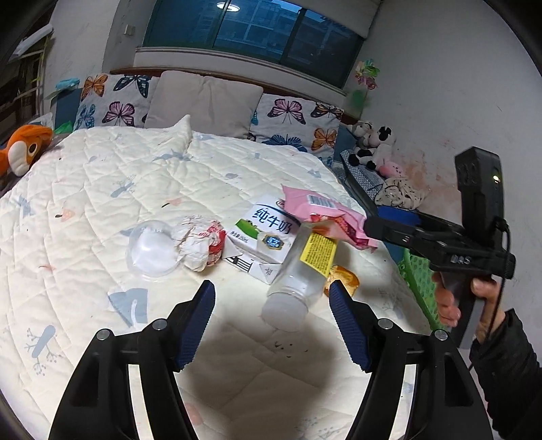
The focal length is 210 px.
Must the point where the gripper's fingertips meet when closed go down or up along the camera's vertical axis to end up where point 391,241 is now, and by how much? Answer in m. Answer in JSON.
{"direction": "up", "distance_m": 0.026}

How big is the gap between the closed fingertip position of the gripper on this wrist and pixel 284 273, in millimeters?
65

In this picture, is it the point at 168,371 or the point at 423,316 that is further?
the point at 423,316

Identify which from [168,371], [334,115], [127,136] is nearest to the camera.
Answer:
[168,371]

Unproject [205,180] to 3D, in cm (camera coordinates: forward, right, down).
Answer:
(33.5, -11.0, -8.5)

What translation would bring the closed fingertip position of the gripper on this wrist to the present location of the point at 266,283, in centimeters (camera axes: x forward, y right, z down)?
(9.8, -0.4, 2.5)

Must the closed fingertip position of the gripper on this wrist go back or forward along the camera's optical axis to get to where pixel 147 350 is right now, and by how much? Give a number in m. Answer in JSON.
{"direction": "back", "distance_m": 0.075}

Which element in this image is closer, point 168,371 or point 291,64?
point 168,371

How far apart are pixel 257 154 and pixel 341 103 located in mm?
1857

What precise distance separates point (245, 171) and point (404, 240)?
1.074 feet

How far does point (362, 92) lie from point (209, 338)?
1.819 metres

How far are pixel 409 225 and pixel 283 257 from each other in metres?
0.122

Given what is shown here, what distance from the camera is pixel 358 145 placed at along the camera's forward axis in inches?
51.60

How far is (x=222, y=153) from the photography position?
42.9cm

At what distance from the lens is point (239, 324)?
0.185 meters

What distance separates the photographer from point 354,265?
0.971 ft

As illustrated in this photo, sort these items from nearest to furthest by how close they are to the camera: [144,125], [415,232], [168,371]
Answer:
[168,371] < [415,232] < [144,125]

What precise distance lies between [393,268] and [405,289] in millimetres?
45

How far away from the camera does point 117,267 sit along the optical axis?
177 millimetres

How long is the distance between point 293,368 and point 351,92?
216.4 centimetres

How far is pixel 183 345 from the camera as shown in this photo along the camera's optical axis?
2.65 inches

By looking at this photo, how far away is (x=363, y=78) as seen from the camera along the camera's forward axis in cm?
107.6

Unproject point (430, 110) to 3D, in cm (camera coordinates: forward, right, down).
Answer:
(85.6, 100.7, -75.4)

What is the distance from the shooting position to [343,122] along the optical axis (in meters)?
1.284

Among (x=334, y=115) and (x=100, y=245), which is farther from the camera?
(x=334, y=115)

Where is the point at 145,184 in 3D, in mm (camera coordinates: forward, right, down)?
(279, -195, -71)

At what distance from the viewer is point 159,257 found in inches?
8.08
